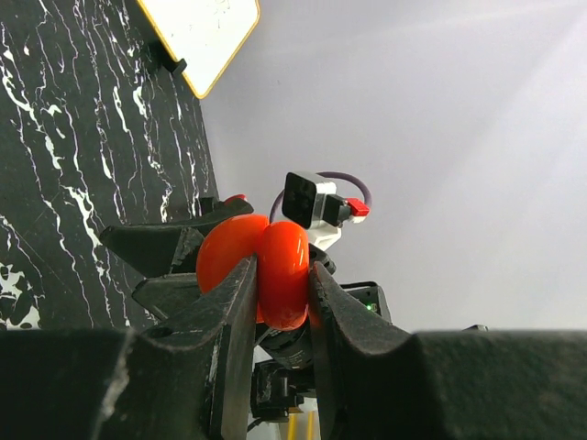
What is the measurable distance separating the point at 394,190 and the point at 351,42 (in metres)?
0.296

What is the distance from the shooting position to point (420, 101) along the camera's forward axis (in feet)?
2.235

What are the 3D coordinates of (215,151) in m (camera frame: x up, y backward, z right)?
(0.145, -0.736, -0.145)

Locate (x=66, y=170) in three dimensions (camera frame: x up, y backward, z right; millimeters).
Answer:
(46, -320, -198)

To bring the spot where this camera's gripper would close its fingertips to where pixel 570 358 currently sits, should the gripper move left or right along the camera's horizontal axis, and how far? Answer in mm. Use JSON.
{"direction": "right", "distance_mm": 27}

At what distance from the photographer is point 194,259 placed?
0.951 feet

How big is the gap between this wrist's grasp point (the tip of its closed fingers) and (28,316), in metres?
0.228

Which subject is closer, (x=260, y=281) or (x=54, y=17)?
(x=260, y=281)

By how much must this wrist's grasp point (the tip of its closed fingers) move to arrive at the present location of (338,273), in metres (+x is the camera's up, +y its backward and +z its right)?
(-0.095, -0.649, 0.117)

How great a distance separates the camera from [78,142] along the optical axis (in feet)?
1.116

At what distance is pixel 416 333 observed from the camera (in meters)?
0.034

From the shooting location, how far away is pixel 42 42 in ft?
1.018

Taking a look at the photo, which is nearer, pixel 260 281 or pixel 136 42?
pixel 260 281

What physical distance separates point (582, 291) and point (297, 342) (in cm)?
75.4

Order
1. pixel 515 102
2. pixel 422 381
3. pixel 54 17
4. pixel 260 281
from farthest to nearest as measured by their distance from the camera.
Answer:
pixel 515 102, pixel 54 17, pixel 260 281, pixel 422 381

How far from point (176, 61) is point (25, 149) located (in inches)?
12.18

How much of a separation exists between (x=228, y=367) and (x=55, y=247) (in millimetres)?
279

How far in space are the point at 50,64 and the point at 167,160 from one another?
0.216 meters

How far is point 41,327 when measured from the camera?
27.5 centimetres

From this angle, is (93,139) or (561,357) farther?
(93,139)

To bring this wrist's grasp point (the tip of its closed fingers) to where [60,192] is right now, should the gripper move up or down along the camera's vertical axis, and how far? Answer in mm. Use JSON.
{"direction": "up", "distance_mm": 45}

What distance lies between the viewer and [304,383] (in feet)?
1.177

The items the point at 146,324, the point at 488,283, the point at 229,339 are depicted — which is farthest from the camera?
the point at 488,283

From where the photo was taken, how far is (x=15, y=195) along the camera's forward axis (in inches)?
10.46

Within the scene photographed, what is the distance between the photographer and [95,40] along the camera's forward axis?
38.6 centimetres

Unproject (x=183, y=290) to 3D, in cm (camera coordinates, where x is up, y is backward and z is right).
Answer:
(-3.8, -19.9, -5.7)

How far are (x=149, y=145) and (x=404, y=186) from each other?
491 mm
